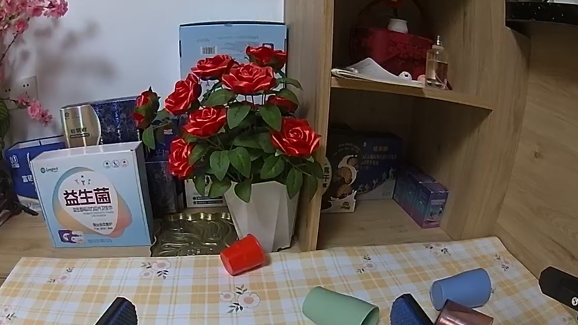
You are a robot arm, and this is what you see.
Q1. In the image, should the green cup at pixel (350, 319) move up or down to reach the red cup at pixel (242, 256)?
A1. up

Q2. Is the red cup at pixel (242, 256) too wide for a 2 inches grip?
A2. yes

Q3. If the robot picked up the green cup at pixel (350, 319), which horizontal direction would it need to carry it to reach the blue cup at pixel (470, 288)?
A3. right

